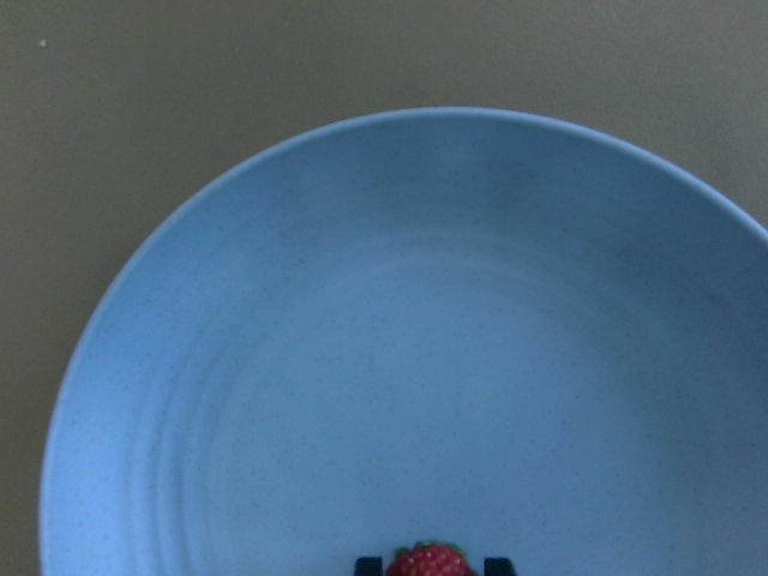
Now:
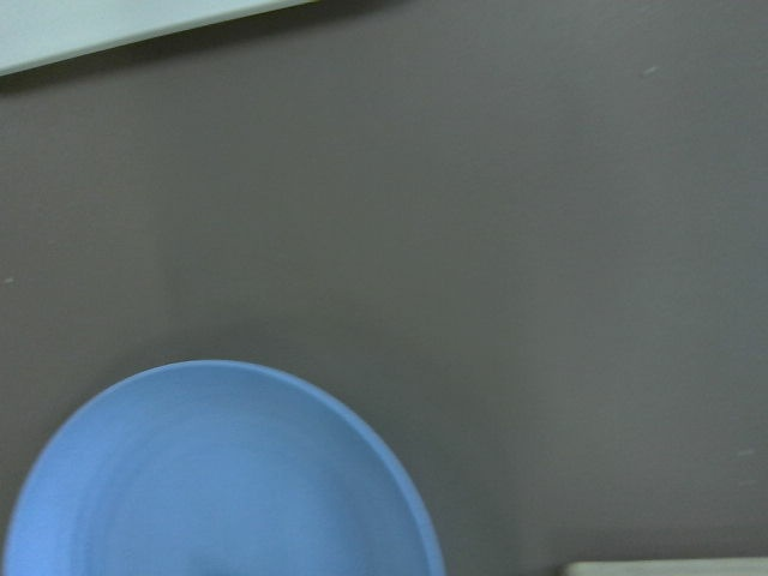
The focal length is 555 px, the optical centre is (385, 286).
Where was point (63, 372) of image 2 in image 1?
[130, 185]
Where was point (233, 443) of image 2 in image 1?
[422, 284]
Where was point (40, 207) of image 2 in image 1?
out of view
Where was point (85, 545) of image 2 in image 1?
[163, 452]
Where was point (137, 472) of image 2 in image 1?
[255, 332]
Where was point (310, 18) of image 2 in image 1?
out of view
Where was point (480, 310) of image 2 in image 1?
out of view
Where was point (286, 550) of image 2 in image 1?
[511, 461]
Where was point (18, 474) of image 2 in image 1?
[50, 347]
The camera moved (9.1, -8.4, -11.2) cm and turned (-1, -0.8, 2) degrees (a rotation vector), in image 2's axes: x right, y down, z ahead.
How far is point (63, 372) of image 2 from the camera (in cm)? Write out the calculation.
Same point in image 1: (130, 185)
Lens distortion: small
Without the rotation = (130, 185) rotated by (1, 0.8, -2) degrees = (135, 184)
Disparity in y = 184 - 372 = -188 px
Pixels from centre = 184 - 286 = -102 px
Depth = (focal length * move down - pixels from centre * move ahead) / disparity = (555 * (-8.4) - (-102) * (-11.2)) / (-188) = (-4662 - 1142.4) / (-188) = -5804.4 / (-188) = 30.9 cm
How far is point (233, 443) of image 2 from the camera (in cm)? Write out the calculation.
Same point in image 1: (422, 284)
Lens distortion: small
Without the rotation = (422, 284) rotated by (1, 0.8, -2) degrees = (430, 273)
Disparity in x = 430 - 233 = 197 px
Pixels from centre = 430 - 385 = 45 px
Depth = (focal length * move right - pixels from centre * move ahead) / disparity = (555 * 9.1 - 45 * (-11.2)) / 197 = (5050.5 - (-504)) / 197 = 5554.5 / 197 = 28.2 cm
